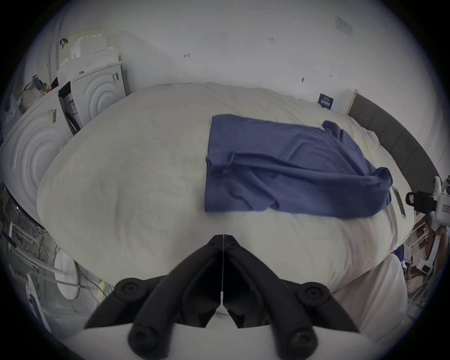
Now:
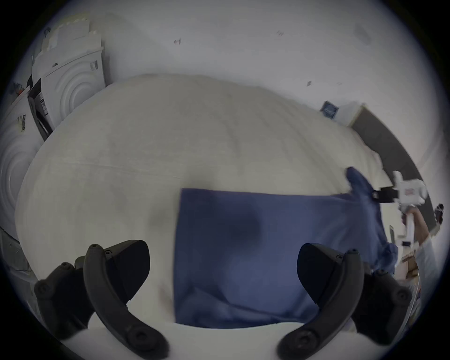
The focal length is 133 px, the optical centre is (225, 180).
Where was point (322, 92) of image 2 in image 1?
[316, 86]
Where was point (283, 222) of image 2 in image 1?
[275, 148]
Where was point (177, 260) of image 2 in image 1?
[206, 160]
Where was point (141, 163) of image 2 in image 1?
[181, 125]
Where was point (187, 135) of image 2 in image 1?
[209, 113]
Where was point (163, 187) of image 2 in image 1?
[197, 133]
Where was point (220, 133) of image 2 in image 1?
[230, 112]
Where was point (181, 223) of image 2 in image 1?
[209, 145]
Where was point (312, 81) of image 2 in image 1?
[304, 76]
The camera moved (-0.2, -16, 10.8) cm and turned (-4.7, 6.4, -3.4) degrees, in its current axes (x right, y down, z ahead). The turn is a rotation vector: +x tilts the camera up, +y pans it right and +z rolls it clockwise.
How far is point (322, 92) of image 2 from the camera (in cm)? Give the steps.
Match in image 1: (316, 86)
Lens distortion: too large to triangulate
Estimated depth: about 71.6 cm
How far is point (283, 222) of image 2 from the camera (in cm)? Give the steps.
Match in image 1: (275, 148)
Lens distortion: too large to triangulate
Estimated depth: about 19.3 cm
